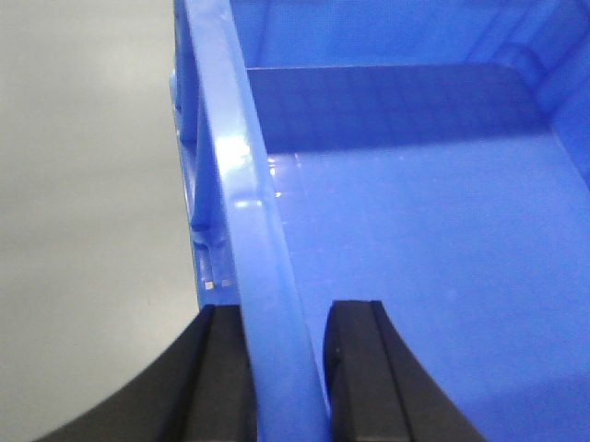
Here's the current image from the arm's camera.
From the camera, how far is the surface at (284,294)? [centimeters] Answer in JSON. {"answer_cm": 10.2}
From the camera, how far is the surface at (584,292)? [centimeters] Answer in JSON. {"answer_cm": 32.5}
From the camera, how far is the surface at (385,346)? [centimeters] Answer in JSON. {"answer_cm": 9.2}
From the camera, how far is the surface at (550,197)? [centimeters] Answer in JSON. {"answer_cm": 36.2}
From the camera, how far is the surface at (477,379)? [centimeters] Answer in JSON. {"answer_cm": 28.2}
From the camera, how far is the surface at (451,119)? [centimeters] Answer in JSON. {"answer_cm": 39.9}
